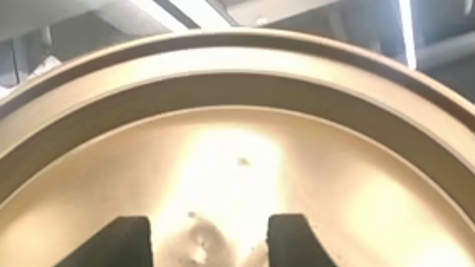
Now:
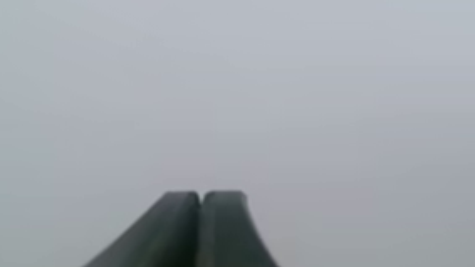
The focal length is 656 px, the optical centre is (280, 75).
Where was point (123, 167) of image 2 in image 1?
out of view
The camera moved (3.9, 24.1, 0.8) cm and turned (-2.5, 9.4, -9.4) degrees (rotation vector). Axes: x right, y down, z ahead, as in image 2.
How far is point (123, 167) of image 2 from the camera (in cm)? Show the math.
In image 1: out of view, so can't triangulate
Estimated depth ≈ 52.8 cm
